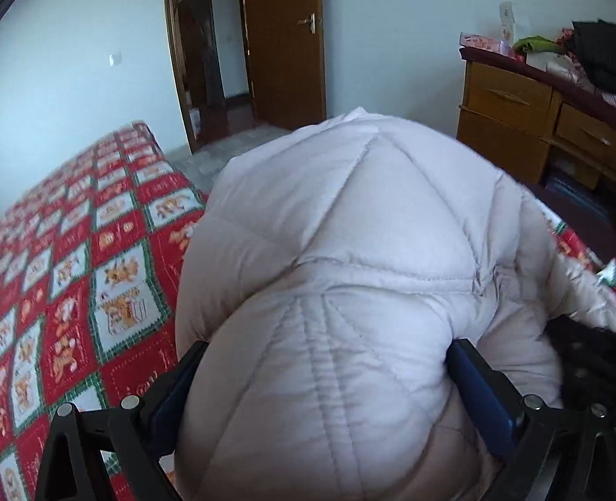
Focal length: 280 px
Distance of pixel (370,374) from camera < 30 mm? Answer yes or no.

no

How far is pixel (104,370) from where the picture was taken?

Its depth is about 170 mm.

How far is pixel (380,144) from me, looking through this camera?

115 mm from the camera.

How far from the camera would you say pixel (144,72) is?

Depth: 1437 mm.

